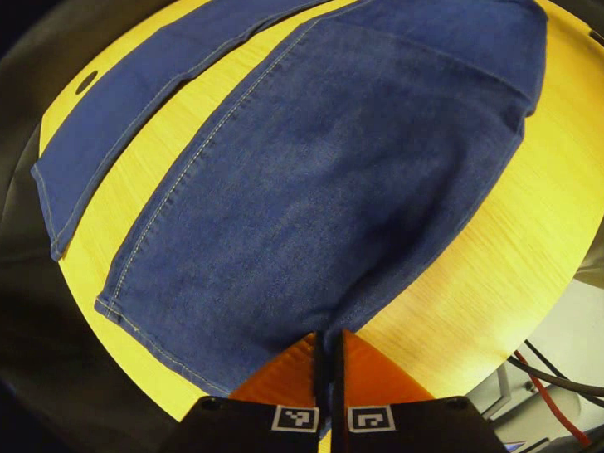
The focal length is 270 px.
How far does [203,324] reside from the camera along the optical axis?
0.149 m

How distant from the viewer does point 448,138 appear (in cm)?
13.0

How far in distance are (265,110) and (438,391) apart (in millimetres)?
233

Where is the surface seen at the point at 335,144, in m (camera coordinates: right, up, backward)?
(0.018, 0.054, -0.145)

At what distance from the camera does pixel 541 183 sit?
0.117 m

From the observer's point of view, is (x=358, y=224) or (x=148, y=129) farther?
(x=148, y=129)

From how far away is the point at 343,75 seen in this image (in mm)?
153

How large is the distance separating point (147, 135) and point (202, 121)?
6.1 cm

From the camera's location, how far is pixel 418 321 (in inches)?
4.97

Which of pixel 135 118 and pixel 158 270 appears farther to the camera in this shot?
pixel 135 118

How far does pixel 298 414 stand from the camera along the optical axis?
0.202 feet

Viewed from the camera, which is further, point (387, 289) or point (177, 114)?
point (177, 114)

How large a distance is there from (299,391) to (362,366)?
0.031 meters

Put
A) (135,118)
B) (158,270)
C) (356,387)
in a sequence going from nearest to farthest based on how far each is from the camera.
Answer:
(356,387) → (158,270) → (135,118)

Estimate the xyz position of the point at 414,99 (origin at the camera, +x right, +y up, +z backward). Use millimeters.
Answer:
(69, 93, -140)

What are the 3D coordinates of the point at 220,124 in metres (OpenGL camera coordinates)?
(-0.059, 0.080, -0.168)

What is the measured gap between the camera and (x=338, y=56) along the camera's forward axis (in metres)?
0.156

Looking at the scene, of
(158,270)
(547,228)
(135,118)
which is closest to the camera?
(547,228)

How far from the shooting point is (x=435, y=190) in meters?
0.129

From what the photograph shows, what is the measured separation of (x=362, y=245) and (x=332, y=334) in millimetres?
57

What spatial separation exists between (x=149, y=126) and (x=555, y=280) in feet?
1.121

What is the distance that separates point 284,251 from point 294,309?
0.036 m

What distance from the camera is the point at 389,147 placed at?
0.139 m
